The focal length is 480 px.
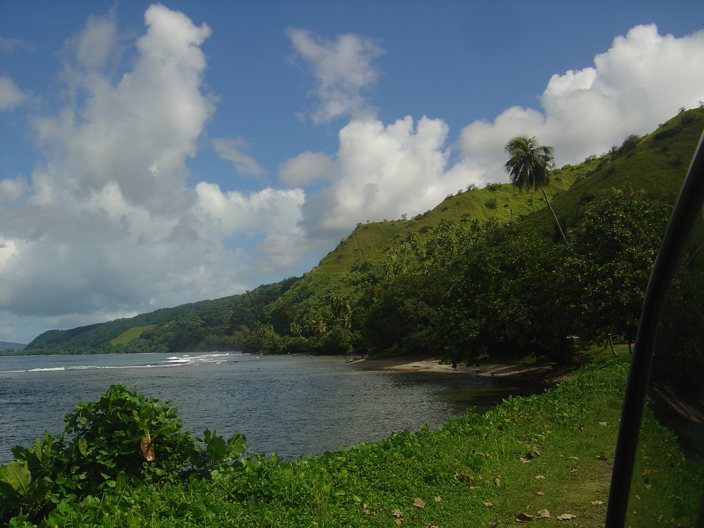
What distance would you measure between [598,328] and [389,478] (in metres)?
19.2

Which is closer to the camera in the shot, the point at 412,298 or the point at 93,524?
the point at 93,524

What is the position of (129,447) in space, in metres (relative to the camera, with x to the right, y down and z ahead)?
(-3.49, 2.88, 7.59)

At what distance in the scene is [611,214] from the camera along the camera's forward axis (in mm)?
24344

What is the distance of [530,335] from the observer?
101 feet

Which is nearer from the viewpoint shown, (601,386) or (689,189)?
(689,189)

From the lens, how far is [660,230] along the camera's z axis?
74.5 feet

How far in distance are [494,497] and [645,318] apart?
617cm

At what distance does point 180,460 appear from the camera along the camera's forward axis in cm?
813

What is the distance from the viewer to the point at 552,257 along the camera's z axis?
32.5m

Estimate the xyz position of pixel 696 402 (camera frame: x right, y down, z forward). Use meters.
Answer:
(0.97, 0.39, 1.36)

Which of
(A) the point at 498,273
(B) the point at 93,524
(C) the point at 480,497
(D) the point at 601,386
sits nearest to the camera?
(B) the point at 93,524

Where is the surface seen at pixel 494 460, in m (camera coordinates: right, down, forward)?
(2.54, 3.49, 8.60)

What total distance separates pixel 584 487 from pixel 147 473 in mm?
6588

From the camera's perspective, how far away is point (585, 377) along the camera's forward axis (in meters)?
18.8

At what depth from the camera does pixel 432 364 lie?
2178 inches

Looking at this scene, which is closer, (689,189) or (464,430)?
(689,189)

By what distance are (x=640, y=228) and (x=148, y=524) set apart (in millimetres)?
24196

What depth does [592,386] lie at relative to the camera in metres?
15.5

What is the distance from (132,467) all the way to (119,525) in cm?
191

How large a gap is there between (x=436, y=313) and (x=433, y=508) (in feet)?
173

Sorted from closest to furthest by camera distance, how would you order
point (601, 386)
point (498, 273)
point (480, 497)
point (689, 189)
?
point (689, 189) < point (480, 497) < point (601, 386) < point (498, 273)

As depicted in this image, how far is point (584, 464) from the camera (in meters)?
8.04
